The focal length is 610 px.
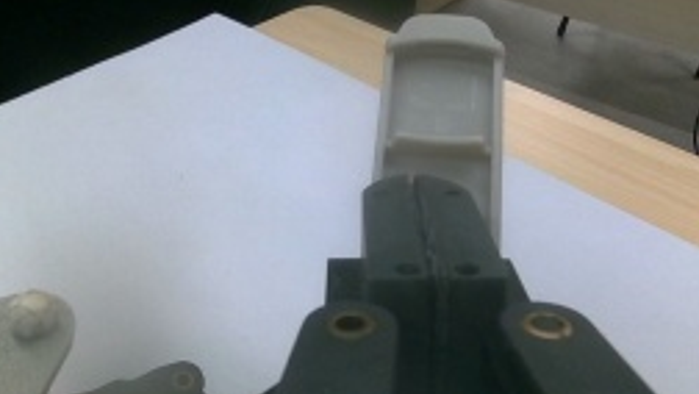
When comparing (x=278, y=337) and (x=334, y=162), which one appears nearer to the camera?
(x=278, y=337)

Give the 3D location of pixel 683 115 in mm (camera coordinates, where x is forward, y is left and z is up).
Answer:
(1480, -831, 204)

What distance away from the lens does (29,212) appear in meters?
0.31

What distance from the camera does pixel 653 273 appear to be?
266 mm

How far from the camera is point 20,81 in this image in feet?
2.21

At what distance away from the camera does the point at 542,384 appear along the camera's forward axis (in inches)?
2.48

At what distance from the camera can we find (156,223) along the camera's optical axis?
30.0 centimetres

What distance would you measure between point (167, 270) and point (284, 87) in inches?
6.29

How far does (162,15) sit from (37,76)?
171 mm

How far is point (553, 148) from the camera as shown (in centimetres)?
37.0

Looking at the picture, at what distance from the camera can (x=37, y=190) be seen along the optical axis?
322 millimetres

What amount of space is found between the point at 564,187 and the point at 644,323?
0.283ft

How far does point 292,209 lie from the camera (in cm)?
30.5

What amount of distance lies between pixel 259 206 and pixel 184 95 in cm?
12.2

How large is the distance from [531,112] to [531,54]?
4.705 ft

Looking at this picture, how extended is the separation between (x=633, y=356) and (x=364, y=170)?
0.16m

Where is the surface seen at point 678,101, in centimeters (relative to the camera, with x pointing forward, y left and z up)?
(152.9, -84.4, 24.6)

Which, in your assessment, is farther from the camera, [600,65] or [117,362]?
[600,65]

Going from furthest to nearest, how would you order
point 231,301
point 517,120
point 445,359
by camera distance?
point 517,120, point 231,301, point 445,359

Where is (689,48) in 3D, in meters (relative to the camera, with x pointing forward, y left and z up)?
(1.246, -0.713, 0.312)

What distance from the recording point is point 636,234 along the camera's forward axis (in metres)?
0.28

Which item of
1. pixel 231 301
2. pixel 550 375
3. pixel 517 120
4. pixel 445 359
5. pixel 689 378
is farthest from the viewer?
pixel 517 120

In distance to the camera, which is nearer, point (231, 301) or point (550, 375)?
point (550, 375)
